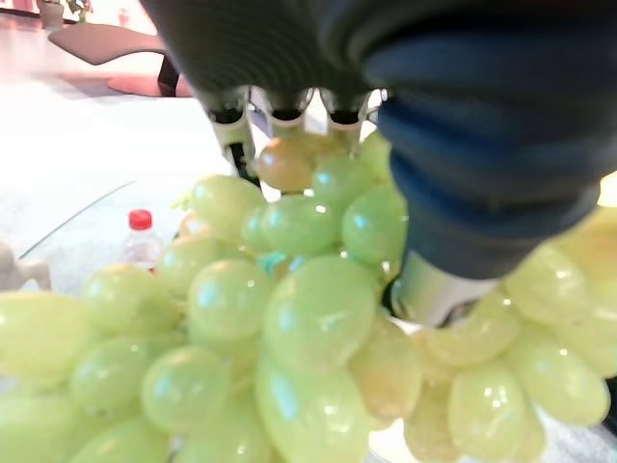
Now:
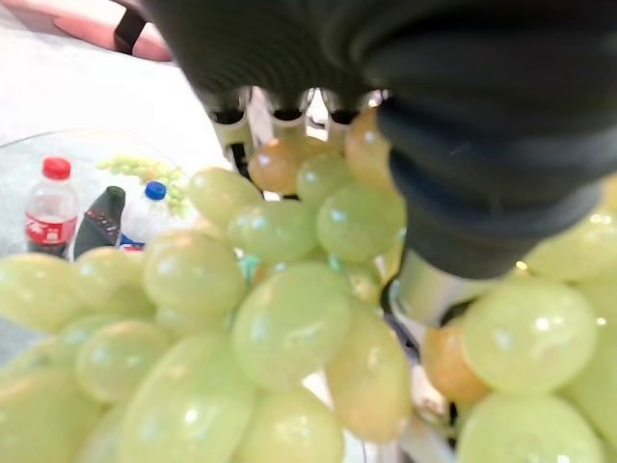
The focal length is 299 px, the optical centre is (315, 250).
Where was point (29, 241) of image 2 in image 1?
hidden
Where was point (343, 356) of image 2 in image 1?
moved
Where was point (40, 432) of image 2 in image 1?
out of view
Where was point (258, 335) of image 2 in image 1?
moved
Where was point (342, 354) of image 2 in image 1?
moved
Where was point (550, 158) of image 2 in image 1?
on the gripper
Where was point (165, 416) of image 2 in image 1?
out of view
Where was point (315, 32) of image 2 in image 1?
on the gripper
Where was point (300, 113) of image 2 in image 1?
on the gripper
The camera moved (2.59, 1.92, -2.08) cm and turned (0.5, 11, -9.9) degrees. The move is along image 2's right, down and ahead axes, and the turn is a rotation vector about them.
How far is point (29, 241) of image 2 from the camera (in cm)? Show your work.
Match in image 1: hidden, so can't triangulate
Estimated depth ≈ 44.0 cm
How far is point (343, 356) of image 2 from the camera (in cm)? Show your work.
Match in image 1: it moved, so can't triangulate
Estimated depth ≈ 8.1 cm
